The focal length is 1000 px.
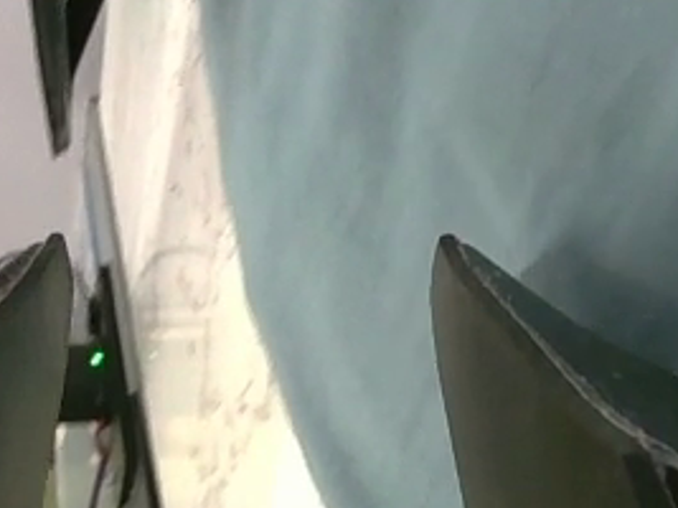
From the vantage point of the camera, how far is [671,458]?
75 mm

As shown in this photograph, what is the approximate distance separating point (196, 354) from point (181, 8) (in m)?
0.186

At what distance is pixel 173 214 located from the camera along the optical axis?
21.99 inches

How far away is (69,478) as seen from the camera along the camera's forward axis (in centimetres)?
97.3

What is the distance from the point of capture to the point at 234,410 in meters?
0.442

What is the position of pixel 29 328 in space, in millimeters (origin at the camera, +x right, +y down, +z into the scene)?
(-38, 9, 120)

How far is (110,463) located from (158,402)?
16.3 cm

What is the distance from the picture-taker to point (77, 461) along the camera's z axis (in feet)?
3.038

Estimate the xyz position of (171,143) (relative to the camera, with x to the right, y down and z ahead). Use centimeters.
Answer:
(-9.6, -6.3, 56.3)

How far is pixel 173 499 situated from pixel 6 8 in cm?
51.2

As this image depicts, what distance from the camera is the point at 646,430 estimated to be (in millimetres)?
83

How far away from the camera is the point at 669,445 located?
0.079 m

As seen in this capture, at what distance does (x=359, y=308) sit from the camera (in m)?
0.202

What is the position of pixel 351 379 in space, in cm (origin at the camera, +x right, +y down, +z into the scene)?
(0.2, 2.5, 20.6)

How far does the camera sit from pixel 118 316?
0.741m

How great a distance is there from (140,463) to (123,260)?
0.157 meters
